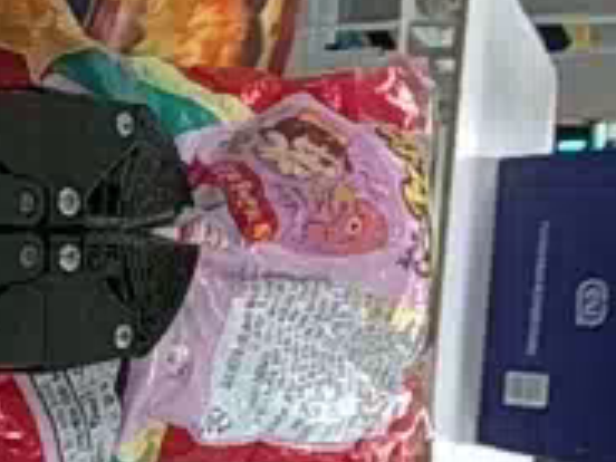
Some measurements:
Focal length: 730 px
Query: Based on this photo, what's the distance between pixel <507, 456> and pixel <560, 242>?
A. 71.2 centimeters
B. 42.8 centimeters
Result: B.
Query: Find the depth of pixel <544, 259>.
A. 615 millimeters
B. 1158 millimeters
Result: B.
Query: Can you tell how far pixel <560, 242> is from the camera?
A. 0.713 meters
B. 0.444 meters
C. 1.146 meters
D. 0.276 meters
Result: C.
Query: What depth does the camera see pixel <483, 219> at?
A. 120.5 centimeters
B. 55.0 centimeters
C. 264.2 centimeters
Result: A.
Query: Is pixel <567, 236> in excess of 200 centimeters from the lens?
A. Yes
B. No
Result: B.
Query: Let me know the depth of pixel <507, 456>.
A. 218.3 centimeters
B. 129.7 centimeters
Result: B.
